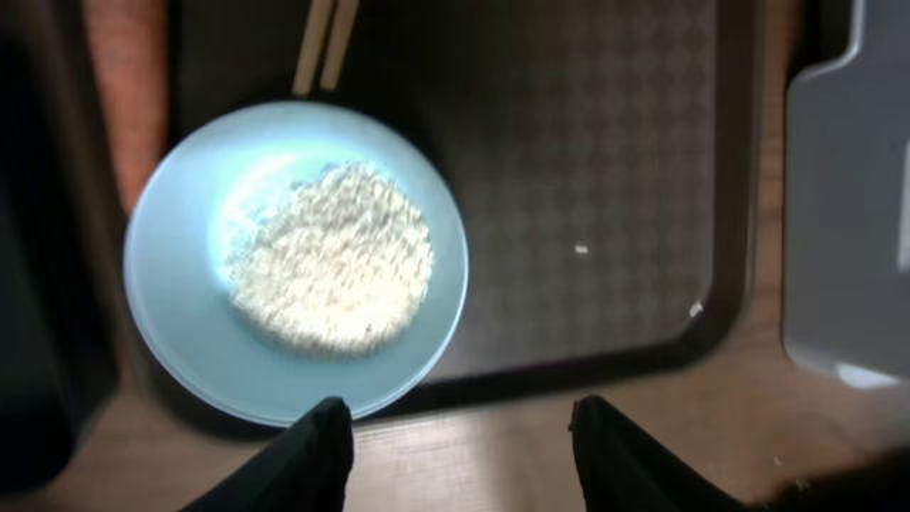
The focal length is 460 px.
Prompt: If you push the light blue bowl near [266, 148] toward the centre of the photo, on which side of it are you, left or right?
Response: left

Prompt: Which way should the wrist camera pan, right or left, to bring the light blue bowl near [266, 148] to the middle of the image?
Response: left

